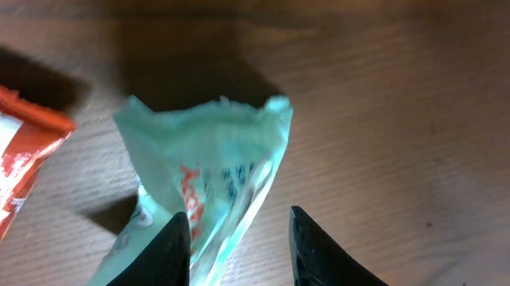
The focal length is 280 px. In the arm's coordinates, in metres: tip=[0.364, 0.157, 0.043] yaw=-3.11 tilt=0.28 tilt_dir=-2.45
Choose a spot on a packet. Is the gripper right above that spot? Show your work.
Packet: pixel (11, 131)
Where the gripper would land: (217, 196)
Offset right in the picture ≈ -0.076 m
Offset up in the picture ≈ 0.031 m
Picture right, in the arm's axes = (cos(yaw), sin(yaw)) = (cos(-3.11), sin(-3.11)) = (-1.000, -0.032)
Picture up, in the arm's axes = (-sin(yaw), cos(yaw)) = (0.032, -1.000)
Move = offset right × picture right + offset up × picture up = -0.076 × (-1.000, -0.032) + 0.031 × (0.032, -1.000) = (0.077, -0.029) m
New position = tip + move = (0.364, 0.157) + (0.077, -0.029) = (0.441, 0.128) m
Distance to move = √(0.077² + (-0.029)²) = 0.082 m
Lined up (within 0.02 m)? 0.082 ≥ 0.02, so no
